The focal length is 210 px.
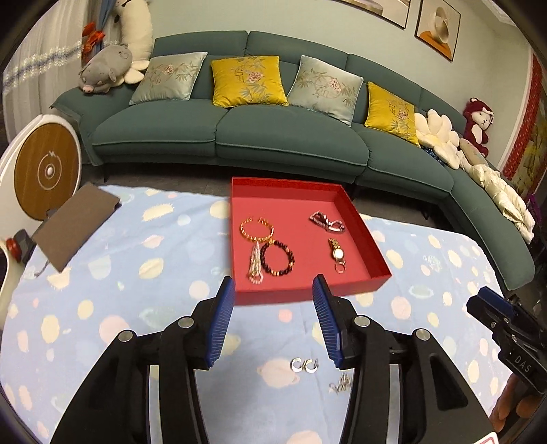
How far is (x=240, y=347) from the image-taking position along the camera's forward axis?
23.6 cm

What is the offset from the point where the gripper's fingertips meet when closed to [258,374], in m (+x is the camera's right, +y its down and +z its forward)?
(-0.020, 0.142, 0.083)

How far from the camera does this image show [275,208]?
16.91 inches

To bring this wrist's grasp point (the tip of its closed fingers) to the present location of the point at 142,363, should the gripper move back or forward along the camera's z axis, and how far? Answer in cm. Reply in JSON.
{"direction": "back", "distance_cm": 7.4}

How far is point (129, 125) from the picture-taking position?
741 mm

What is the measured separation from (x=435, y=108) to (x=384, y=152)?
43.93 inches

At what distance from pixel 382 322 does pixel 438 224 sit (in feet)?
4.60

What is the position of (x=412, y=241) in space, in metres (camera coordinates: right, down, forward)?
(0.335, 0.029, 0.439)

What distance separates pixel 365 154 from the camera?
2.936 feet

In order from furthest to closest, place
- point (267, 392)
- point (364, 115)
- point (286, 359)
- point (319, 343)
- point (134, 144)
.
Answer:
point (364, 115), point (134, 144), point (319, 343), point (286, 359), point (267, 392)

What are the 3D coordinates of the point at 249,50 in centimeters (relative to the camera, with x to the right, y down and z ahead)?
(-17.2, -120.8, 103.7)

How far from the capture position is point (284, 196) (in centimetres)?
45.1

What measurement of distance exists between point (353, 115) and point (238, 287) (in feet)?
4.31

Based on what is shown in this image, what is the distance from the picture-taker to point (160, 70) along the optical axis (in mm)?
862

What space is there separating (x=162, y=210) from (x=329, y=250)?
32.8 cm

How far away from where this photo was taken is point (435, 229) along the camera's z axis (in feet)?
1.64

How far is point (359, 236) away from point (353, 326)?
13.31 inches

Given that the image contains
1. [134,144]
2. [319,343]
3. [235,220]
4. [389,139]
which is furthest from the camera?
[389,139]

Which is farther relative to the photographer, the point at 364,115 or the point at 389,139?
the point at 364,115

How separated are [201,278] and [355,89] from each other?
1354mm

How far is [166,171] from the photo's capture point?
1.11 m

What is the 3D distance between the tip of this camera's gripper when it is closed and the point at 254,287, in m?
0.18

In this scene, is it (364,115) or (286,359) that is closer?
(286,359)

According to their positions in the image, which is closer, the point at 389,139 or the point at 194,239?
the point at 194,239

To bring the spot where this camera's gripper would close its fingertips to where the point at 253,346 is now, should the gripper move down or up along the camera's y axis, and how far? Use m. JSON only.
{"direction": "down", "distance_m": 0.114}

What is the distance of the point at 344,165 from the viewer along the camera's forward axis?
2.978 ft

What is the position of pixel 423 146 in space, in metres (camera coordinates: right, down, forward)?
(1.011, -0.571, 1.105)
